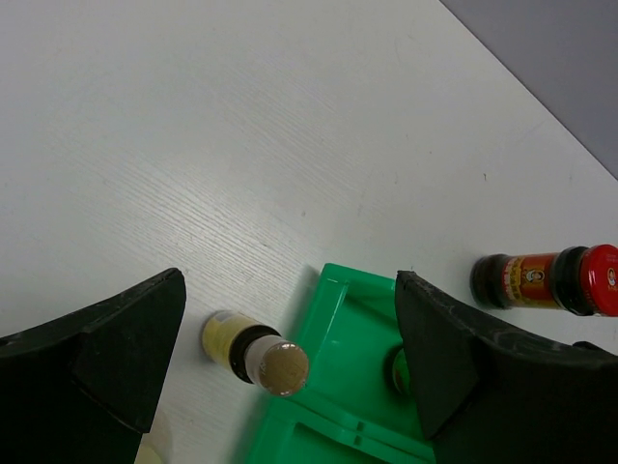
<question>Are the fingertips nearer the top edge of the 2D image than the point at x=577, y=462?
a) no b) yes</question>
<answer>b) yes</answer>
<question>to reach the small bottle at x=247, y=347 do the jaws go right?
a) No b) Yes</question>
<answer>a) No</answer>
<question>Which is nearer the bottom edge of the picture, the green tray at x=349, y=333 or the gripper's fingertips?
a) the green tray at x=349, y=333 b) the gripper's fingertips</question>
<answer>a) the green tray at x=349, y=333</answer>
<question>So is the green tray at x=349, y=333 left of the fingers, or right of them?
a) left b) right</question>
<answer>b) right</answer>
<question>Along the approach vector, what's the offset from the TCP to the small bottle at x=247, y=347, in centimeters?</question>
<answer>0.5 centimeters</answer>
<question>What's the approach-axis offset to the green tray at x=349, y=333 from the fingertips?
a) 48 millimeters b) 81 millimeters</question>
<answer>b) 81 millimeters</answer>
